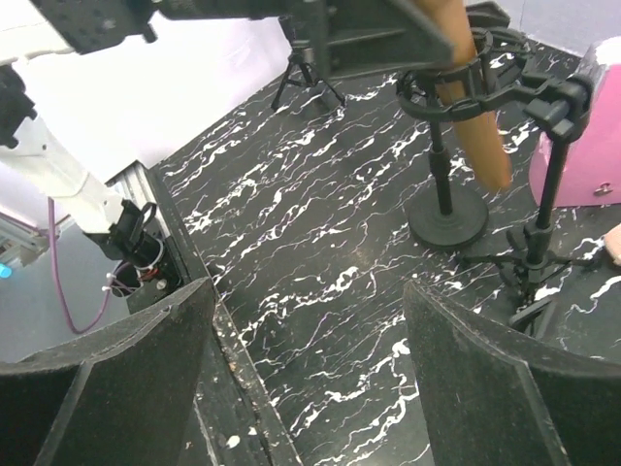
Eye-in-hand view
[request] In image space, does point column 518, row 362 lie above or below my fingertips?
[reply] Below.
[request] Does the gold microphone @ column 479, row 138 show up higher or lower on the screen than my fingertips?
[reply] Higher.
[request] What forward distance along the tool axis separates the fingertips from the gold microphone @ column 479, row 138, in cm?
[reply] 15.4 cm.
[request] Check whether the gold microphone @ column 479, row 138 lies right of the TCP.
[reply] Yes.
